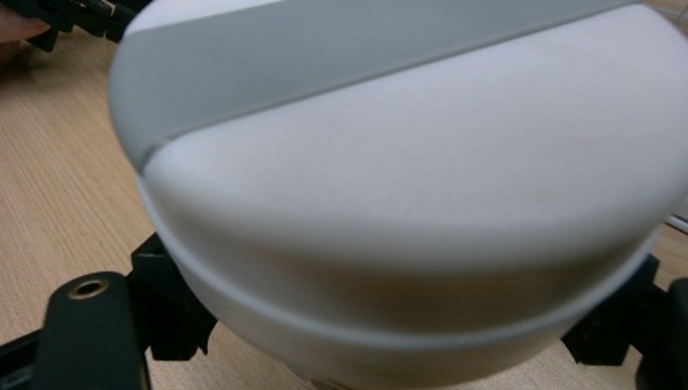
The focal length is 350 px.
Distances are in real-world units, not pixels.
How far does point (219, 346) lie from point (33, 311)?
0.08 metres

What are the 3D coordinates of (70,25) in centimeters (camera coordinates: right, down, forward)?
(-16.3, -10.2, 20.9)

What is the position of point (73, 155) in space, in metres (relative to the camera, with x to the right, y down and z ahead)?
(-0.153, -0.023, 0.199)

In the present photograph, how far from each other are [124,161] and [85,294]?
0.15 m

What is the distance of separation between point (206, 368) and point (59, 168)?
0.479 ft

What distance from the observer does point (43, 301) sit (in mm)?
145

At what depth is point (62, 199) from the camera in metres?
0.18

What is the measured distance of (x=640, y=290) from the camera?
7.2 centimetres

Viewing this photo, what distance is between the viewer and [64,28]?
0.681 feet

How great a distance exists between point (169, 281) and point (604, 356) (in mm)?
95

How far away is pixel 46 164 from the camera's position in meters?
0.19

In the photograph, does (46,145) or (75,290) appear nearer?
(75,290)

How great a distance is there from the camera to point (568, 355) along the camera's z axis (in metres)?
0.13

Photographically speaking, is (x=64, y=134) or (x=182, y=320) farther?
(x=64, y=134)

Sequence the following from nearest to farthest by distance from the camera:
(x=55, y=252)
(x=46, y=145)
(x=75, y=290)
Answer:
(x=75, y=290) → (x=55, y=252) → (x=46, y=145)

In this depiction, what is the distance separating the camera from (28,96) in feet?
0.76

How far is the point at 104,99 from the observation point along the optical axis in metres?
0.23

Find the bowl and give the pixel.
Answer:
(388, 187)
